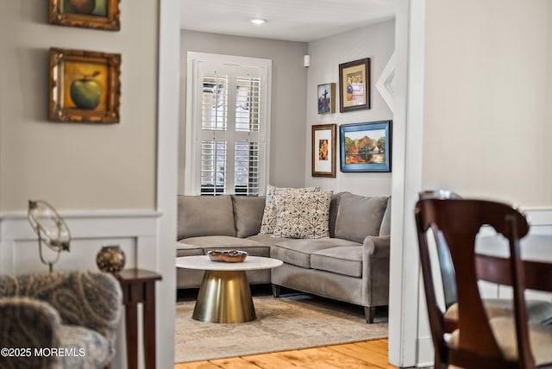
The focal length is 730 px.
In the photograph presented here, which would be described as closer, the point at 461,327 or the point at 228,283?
the point at 461,327

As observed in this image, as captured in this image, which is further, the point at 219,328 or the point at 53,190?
the point at 219,328

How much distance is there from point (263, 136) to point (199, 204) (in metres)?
1.22

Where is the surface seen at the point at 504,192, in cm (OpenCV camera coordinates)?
(140, 5, 449)

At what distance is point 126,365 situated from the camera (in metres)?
3.28

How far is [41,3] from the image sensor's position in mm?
3164

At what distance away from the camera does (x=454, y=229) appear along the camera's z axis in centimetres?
235

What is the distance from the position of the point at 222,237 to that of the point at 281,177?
4.42ft

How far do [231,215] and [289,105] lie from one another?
1486 millimetres

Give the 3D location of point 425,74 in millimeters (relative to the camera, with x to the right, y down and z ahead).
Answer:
(854, -628, 4168)

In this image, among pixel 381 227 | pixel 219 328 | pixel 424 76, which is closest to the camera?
pixel 424 76

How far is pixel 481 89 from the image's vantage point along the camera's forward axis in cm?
441

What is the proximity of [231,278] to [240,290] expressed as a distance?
0.37 feet

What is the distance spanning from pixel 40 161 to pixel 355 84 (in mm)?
4406

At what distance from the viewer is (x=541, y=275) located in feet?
8.01

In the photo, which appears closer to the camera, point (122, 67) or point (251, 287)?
point (122, 67)

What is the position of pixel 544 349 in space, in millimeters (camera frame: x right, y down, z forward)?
(919, 565, 2496)

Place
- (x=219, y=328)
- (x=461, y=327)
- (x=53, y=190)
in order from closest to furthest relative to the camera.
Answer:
(x=461, y=327) → (x=53, y=190) → (x=219, y=328)

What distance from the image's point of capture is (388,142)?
659 centimetres

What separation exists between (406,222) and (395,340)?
26.5 inches

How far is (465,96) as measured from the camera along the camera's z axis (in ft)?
14.2

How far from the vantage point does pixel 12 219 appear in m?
3.07

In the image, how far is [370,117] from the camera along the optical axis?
689cm
